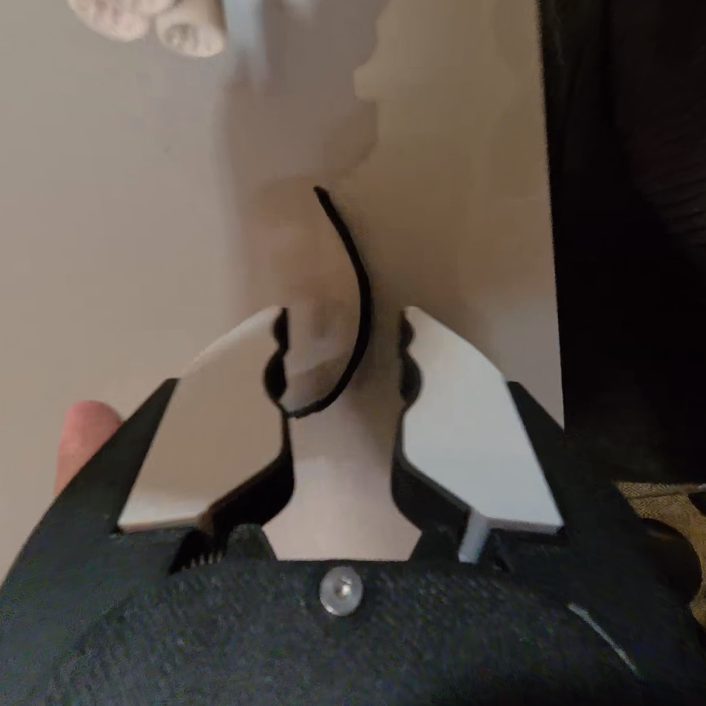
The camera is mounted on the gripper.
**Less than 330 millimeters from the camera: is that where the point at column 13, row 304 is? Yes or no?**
yes

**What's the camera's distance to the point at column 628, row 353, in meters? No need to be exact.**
0.22 meters

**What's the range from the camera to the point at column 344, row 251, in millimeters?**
171 millimeters

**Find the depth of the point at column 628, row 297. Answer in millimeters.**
200 millimeters

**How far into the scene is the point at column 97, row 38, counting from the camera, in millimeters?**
166 millimeters

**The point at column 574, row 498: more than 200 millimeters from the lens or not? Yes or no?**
no

